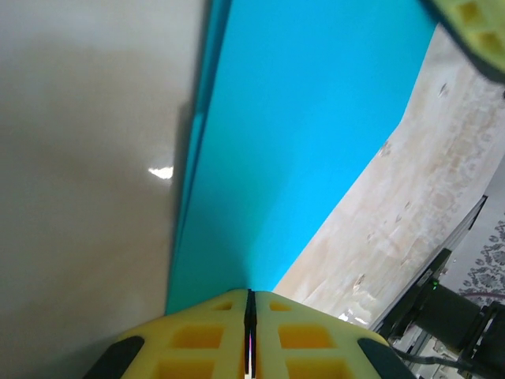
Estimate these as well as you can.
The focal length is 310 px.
My fingers need to get to the paper at (308, 142). Left or right, up or down, forward or back, by how much each? Report lengths in centimeters.
Answer: The fingertips will meet the paper at (308, 142) after a gripper-frame move of 1.5cm to the right, 4.7cm up and 1.2cm forward.
